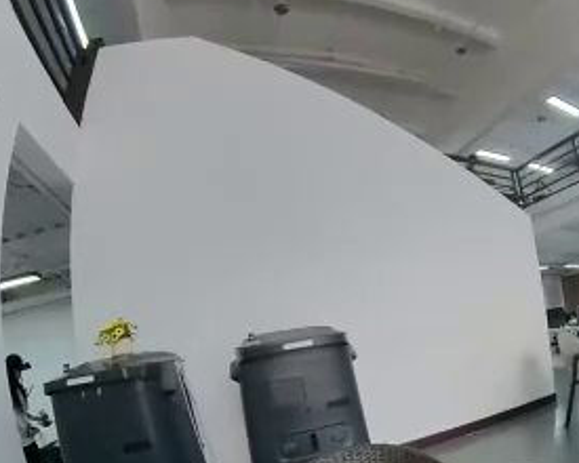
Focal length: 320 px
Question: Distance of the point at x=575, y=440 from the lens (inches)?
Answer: 44.7 in, roughly.

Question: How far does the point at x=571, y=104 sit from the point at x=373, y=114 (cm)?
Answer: Around 480.6 cm, point to point.

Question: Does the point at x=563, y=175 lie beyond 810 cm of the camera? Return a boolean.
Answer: false

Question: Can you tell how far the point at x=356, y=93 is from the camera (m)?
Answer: It's roughly 5.788 m from the lens.

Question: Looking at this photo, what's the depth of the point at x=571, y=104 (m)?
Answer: Its depth is about 4.470 m.

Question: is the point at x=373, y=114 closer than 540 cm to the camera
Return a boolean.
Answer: true

